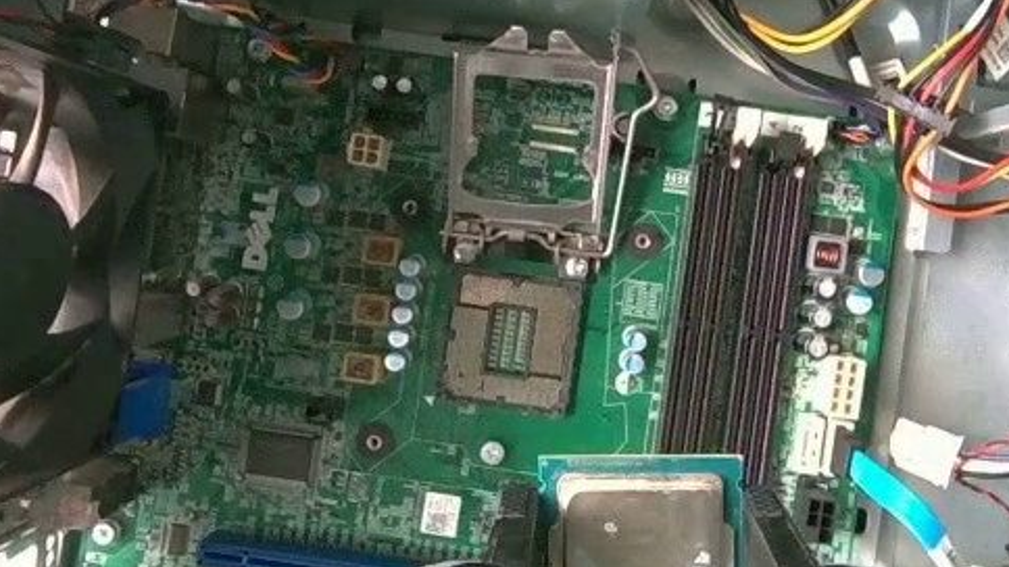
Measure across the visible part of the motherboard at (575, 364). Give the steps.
Physical size ≈ 22.4 cm
Edge pixels: (146, 362), (872, 367)
Size in pixels = sqrt((872 - 146)^2 + (367 - 362)^2) = 726 px
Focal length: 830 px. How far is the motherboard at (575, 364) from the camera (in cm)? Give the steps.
Distance from the camera = focal length * physical size / size in pixels = 830 * 22.4 / 726 = 25.6 cm
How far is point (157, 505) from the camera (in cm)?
25.5
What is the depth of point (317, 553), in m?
0.251
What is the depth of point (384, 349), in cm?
25.9
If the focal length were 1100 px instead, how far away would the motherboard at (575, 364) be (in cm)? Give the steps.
Distance from the camera = focal length * physical size / size in pixels = 1100 * 22.4 / 726 = 33.9 cm
